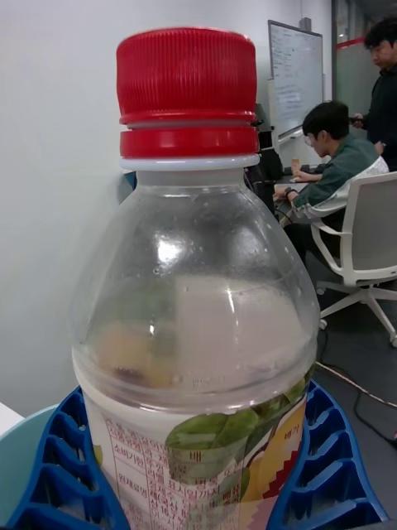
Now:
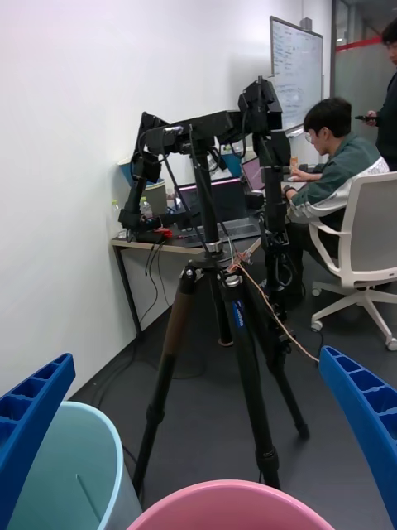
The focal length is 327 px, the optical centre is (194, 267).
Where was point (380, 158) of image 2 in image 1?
[379, 158]
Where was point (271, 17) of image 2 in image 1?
[269, 21]
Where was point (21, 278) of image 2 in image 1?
[33, 286]
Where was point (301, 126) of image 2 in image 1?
[302, 127]
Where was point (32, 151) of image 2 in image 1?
[40, 163]
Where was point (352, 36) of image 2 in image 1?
[353, 32]
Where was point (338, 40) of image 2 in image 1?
[339, 36]
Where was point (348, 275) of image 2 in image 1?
[350, 274]
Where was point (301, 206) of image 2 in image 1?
[302, 208]
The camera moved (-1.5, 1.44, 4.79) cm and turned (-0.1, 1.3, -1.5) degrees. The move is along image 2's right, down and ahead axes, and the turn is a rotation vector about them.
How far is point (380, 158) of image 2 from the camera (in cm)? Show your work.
In image 1: (379, 158)
Lens distortion: small
Without the rotation = (379, 158) rotated by (0.1, -1.3, 1.5) degrees = (372, 163)
Shift in x = 372 - 380 = -8 px, too small to triangulate
Depth by eye ≈ 166.7 cm
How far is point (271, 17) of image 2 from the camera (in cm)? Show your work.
In image 1: (269, 21)
Lens distortion: too large to triangulate
Depth by eye ≈ 253.1 cm
